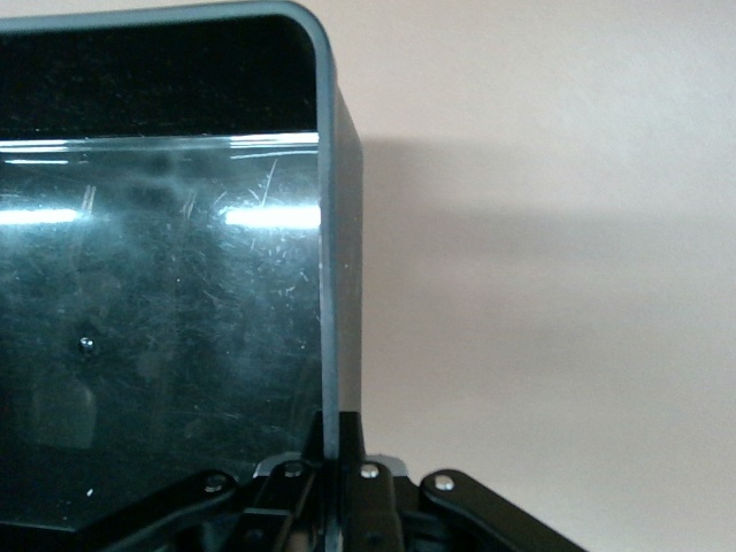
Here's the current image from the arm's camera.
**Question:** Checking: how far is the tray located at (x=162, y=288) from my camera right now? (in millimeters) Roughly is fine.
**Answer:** 244

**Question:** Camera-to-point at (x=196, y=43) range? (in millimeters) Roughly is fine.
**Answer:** 128

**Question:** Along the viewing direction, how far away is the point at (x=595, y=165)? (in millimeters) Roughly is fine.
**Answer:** 291

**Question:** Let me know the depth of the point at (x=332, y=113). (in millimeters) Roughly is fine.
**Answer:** 118

